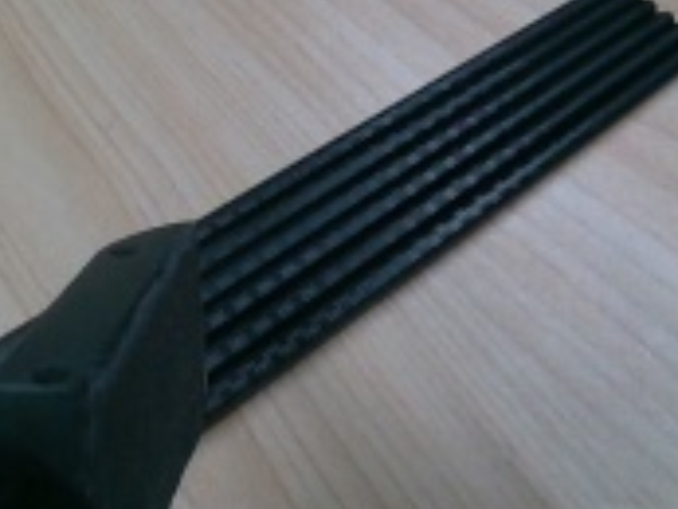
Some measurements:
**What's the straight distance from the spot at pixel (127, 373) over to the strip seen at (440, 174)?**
9.7 cm

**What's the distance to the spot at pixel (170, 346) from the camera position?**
8.3 cm

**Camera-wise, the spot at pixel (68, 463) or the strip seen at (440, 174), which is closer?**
The spot at pixel (68, 463)

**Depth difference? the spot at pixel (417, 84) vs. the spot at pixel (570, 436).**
3.8 cm

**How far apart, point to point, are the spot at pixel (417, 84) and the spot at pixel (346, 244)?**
4.2 cm

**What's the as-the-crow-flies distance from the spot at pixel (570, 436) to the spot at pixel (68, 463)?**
9.2 cm

